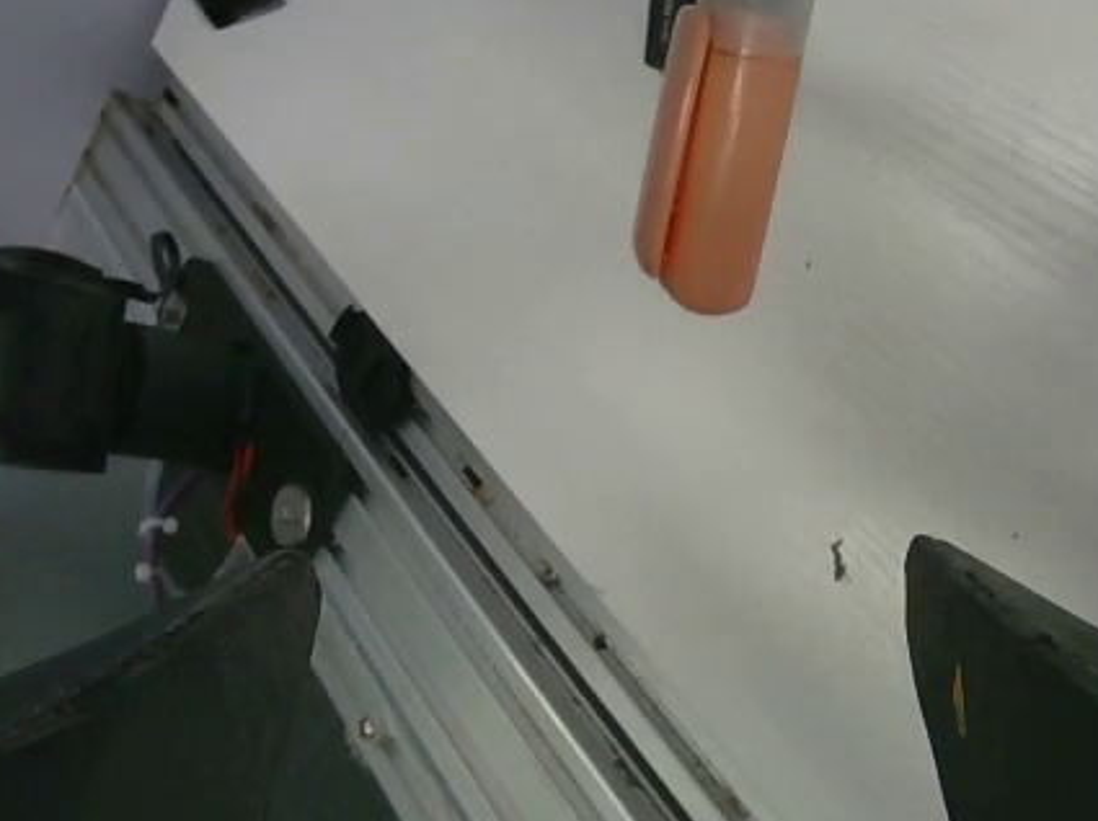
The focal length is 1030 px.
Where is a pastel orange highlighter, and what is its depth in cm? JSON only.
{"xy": [737, 42], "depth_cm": 14.7}
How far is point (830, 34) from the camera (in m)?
0.330
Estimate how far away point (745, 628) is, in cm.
31.9
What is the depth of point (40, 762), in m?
0.081
